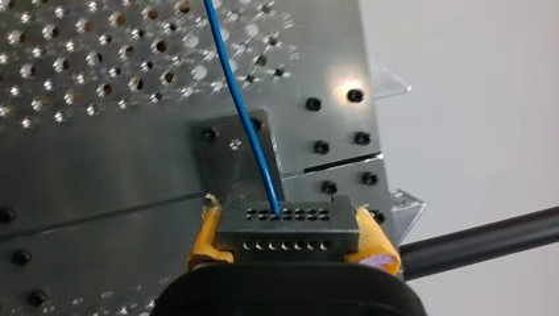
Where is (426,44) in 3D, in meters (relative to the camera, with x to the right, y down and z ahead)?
(0.104, -0.090, 0.286)

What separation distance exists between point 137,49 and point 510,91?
0.271m

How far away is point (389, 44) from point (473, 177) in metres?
0.129

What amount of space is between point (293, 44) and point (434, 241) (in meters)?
0.203

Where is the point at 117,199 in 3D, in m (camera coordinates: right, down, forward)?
(-0.108, 0.020, 0.263)

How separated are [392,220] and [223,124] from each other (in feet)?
0.457

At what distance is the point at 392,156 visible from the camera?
0.995 feet

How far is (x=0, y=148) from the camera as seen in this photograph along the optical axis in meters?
0.248

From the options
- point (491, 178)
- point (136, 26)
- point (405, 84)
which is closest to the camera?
point (136, 26)

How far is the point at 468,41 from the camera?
29.0cm

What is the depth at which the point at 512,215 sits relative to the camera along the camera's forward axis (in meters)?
0.343

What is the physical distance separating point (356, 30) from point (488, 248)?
0.706ft

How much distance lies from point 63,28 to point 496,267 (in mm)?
371

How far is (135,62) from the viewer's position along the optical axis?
9.77 inches

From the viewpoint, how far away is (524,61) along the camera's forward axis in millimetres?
300

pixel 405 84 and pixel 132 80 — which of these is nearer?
pixel 132 80

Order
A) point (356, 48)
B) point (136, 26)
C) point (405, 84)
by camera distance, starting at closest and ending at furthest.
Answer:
point (136, 26) → point (356, 48) → point (405, 84)

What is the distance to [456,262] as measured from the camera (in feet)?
1.095

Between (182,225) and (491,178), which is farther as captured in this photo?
(491,178)

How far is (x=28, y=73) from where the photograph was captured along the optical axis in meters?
0.242

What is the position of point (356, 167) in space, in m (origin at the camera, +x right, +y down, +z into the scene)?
(0.053, -0.001, 0.280)

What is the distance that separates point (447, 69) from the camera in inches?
11.52

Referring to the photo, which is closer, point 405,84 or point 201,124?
point 201,124
